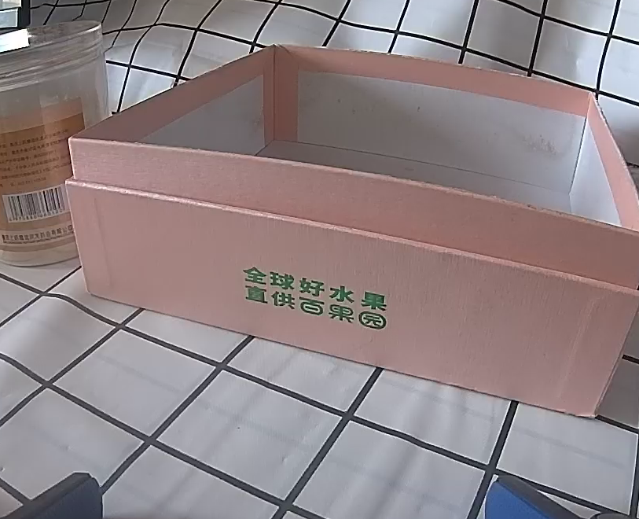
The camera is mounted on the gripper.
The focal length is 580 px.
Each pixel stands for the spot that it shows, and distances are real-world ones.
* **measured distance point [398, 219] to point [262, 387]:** 6.8cm
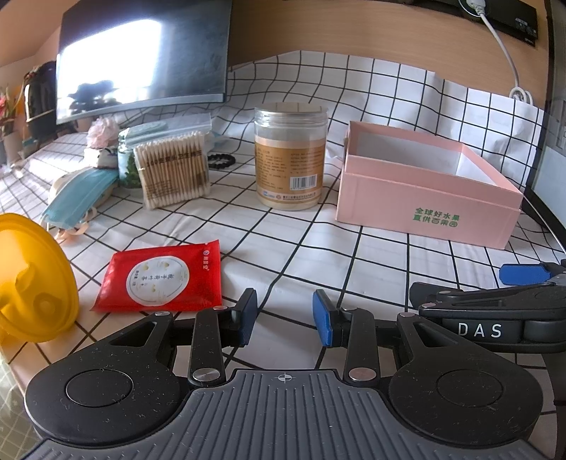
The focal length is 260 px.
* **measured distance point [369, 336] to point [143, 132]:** 31.6cm
